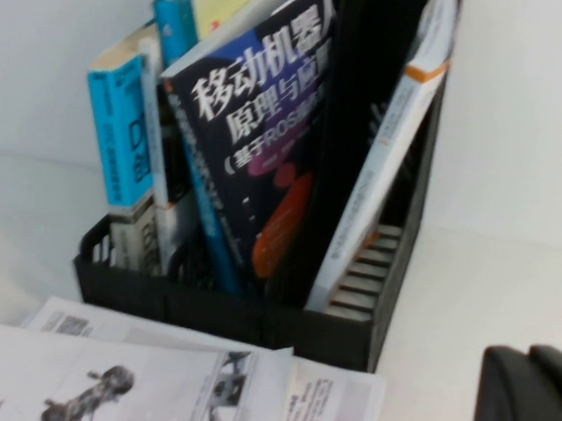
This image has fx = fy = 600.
Estimate how far from the lens the surface at (223,18) is. Answer: 45.0 cm.
Estimate how far from the lens the surface at (477,22) is. Answer: 53.7 cm.
Estimate how far from the lens the surface at (30,347) is. Answer: 44.8 cm.
Estimate how far from the lens the surface at (46,417) is. Answer: 39.7 cm.
Estimate how far from the lens the book stand located at (229,319) is. Answer: 46.1 cm.
Estimate how far from the lens the surface at (187,414) is. Answer: 39.6 cm.
Estimate how far from the lens the dark book located at (268,137) is. Answer: 47.1 cm.
In three-dimensional space, how far apart are the book stand located at (229,319) and the dark book located at (268,137)? Answer: 14.5 cm.
